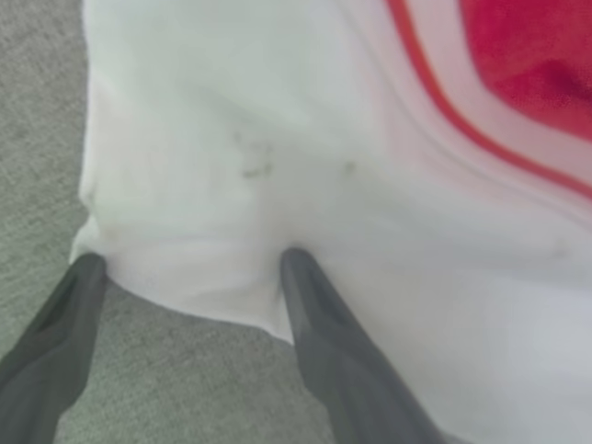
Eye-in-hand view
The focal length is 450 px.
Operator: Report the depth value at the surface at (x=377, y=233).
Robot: 10.0 cm.
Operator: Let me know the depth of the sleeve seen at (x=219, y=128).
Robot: 9.2 cm.
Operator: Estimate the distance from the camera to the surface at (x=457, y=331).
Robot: 10.6 cm.
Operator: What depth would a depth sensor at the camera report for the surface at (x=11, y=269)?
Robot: 8.6 cm.
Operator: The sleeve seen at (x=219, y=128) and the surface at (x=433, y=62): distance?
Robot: 4.4 cm.
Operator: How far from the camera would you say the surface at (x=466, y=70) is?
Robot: 9.7 cm.
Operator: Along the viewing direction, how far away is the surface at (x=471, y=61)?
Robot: 9.6 cm.
